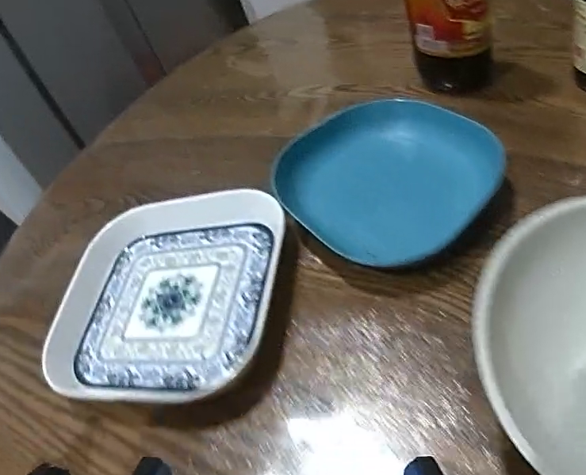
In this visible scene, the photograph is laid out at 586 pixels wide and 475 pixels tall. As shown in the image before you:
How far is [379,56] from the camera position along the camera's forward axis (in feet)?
1.406

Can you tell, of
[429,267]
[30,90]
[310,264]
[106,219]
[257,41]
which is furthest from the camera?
[30,90]

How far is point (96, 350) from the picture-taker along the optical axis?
0.273 metres

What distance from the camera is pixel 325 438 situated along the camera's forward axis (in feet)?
0.663

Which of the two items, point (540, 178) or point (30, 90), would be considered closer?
point (540, 178)

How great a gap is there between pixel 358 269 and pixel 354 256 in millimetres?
22

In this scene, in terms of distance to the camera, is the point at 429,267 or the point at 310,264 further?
the point at 310,264

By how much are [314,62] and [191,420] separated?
35.1 centimetres

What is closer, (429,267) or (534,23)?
(429,267)

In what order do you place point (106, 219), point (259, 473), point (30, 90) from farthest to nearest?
1. point (30, 90)
2. point (106, 219)
3. point (259, 473)

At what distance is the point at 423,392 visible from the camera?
0.675 ft

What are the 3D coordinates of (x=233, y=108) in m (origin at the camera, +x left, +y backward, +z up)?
(0.052, -0.429, 0.118)

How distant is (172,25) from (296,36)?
826 millimetres

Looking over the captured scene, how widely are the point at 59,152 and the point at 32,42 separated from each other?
1.566 ft

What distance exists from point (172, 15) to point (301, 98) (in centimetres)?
96.8

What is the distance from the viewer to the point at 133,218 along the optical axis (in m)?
0.328

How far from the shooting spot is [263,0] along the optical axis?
1321 mm

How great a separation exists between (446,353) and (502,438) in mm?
50

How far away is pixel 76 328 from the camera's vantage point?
0.933ft

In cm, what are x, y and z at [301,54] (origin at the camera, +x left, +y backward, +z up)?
(-0.9, -47.4, 18.8)

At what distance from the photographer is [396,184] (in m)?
0.297

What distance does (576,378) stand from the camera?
18.3cm

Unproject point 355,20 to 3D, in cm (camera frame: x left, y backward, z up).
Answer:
(-6.8, -50.4, 24.5)
